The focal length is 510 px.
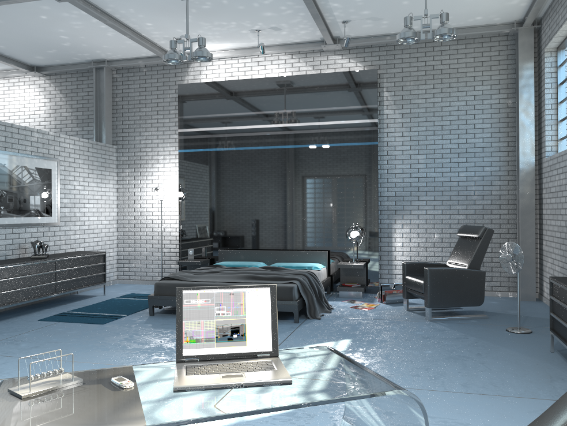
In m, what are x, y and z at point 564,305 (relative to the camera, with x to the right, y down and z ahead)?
(2.30, 0.76, 4.18)

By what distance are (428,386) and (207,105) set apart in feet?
20.6

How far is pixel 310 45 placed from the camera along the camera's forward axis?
26.8 ft

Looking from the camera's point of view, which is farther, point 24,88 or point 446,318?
point 24,88

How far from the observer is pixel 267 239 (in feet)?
27.6

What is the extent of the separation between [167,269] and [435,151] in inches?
195

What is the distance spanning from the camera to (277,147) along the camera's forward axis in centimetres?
837

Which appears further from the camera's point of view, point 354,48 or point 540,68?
point 354,48

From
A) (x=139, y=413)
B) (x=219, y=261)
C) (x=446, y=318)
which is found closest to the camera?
(x=139, y=413)

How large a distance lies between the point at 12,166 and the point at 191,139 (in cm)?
286

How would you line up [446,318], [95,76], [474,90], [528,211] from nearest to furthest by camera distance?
[446,318]
[528,211]
[474,90]
[95,76]

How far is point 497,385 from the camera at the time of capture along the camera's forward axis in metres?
3.76

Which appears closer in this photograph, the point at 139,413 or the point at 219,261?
the point at 139,413

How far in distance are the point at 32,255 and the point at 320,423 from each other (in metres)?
5.26

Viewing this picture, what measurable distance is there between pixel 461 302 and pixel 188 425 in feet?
13.1

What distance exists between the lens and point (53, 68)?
9396mm

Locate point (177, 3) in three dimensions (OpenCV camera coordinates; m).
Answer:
(-1.39, -2.72, 6.64)

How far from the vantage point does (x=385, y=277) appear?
26.5 feet

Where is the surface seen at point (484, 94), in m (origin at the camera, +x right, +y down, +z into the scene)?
(3.02, -1.78, 7.69)

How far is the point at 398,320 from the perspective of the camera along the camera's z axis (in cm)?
605

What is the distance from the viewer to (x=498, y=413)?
10.7 feet

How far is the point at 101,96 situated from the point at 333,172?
442 cm

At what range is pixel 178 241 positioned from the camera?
8827mm
